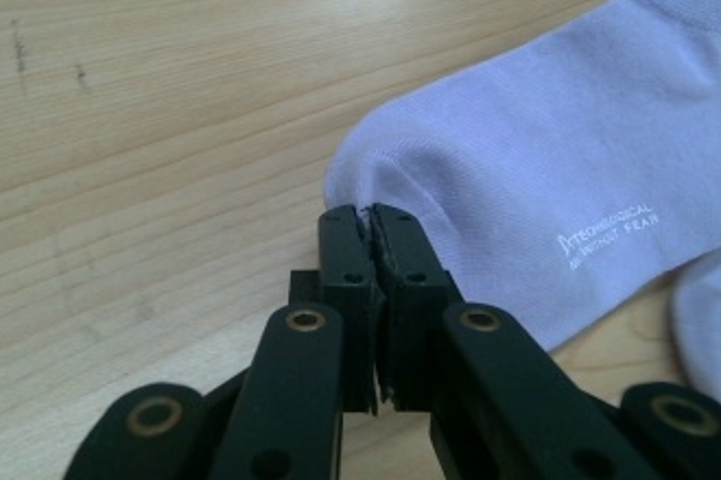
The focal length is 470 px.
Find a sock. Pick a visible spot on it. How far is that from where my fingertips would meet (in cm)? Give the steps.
Where the fingertips would meet: at (357, 245), depth ≈ 11.2 cm
Sock: at (571, 158), depth ≈ 16.2 cm
Forward = object depth − fingertip depth = 16.2 − 11.2 = 5.0 cm
Right of the fingertips ≈ 7.8 cm
Down from the fingertips ≈ -2.7 cm
Distance = √(forward² + right² + down²) = √(5.0² + 7.8² + (-2.7)²) = 9.7 cm
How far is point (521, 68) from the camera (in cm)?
16.9
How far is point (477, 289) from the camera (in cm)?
13.1
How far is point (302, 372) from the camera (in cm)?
6.2
